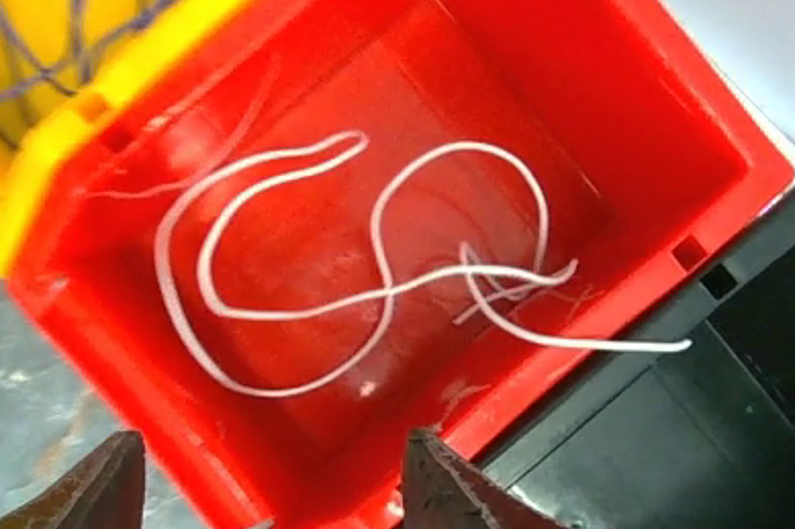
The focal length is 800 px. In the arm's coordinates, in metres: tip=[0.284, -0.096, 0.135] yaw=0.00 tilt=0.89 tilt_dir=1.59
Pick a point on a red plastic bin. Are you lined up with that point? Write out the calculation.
Red plastic bin: pixel (593, 92)
Where the gripper would land if lowered vertically: (283, 415)
Offset right in the picture ≈ 0.091 m
Offset up in the picture ≈ 0.094 m
Picture right, in the arm's axes = (cos(yaw), sin(yaw)) = (cos(0.00), sin(0.00)) = (1.000, 0.000)
Picture up, in the arm's axes = (-sin(yaw), cos(yaw)) = (0.000, 1.000)
Move = offset right × picture right + offset up × picture up = 0.091 × (1.000, 0.000) + 0.094 × (0.000, 1.000) = (0.091, 0.094) m
Goal = tip + move = (0.284, -0.096) + (0.091, 0.094) = (0.375, -0.002) m
Length of the move = √(0.091² + 0.094²) = 0.131 m
Lined up (within 0.02 m)? 0.131 ≥ 0.02, so no
